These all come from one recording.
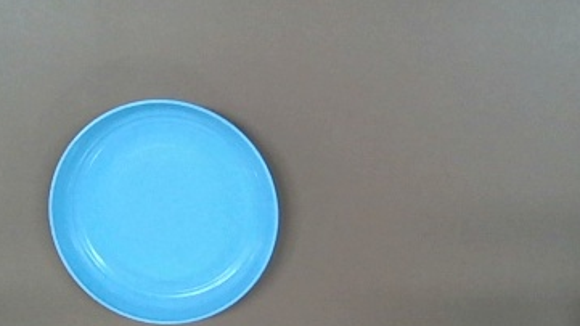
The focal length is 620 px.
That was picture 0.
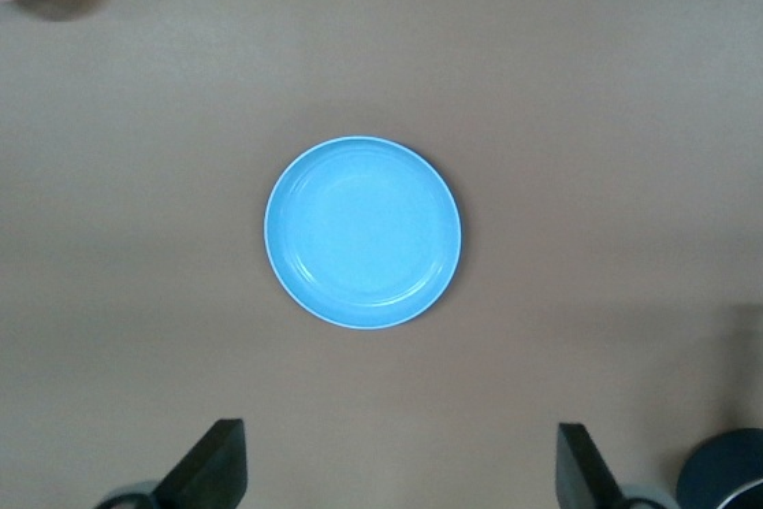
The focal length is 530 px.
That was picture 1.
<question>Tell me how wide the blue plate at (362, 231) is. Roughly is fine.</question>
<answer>~20 cm</answer>
